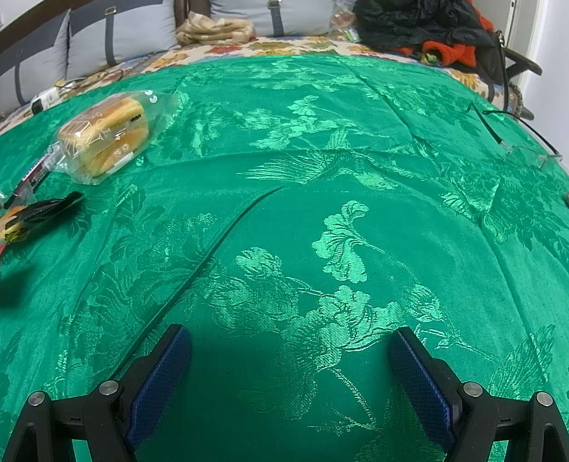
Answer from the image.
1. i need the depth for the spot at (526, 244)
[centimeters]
14.6 centimeters
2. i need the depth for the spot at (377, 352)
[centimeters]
11.0 centimeters
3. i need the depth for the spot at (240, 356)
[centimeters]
11.0 centimeters
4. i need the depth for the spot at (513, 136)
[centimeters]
26.9 centimeters
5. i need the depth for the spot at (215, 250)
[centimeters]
14.7 centimeters
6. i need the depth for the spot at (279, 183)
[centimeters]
18.2 centimeters
